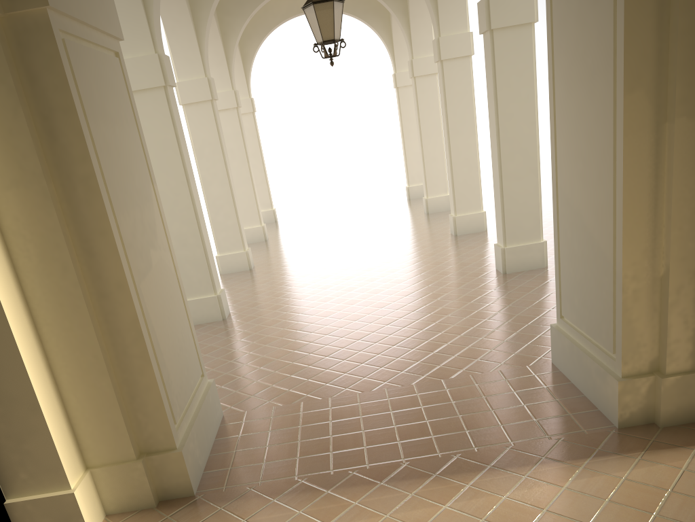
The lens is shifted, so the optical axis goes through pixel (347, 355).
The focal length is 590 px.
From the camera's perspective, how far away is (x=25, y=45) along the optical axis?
12.3 ft

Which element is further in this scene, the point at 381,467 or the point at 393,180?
the point at 393,180

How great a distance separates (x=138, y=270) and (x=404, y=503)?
2678 millimetres

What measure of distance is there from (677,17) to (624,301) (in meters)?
1.88

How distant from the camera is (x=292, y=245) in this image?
15.6 m

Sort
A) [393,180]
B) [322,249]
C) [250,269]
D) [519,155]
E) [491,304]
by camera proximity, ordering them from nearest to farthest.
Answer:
[491,304] < [519,155] < [250,269] < [322,249] < [393,180]

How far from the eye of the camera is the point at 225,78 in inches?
609

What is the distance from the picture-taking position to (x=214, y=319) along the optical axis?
32.1ft

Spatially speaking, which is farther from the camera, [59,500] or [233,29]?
[233,29]

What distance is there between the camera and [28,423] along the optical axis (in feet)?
13.9

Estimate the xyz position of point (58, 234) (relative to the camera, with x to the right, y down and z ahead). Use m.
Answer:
(-1.98, -0.83, 4.07)

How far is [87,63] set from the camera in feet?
13.8

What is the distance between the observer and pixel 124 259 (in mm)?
4314

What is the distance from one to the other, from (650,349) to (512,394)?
1.37 meters

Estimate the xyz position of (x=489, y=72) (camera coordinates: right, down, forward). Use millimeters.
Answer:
(2109, -4201, 8817)

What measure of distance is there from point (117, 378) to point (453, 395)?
3.11m

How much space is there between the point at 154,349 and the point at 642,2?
13.6 ft

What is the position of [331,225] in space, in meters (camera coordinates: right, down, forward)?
(-0.48, -3.90, 17.76)

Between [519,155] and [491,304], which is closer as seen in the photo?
[491,304]

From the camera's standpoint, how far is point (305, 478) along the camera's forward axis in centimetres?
488

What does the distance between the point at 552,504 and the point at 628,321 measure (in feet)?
5.14

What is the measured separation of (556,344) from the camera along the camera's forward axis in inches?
235

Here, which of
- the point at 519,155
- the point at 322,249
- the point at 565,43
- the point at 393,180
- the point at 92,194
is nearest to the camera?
the point at 92,194
